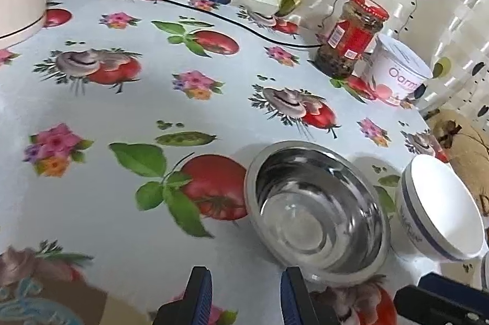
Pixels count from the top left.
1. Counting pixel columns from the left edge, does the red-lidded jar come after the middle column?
Yes
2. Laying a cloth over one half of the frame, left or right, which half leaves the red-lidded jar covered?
Right
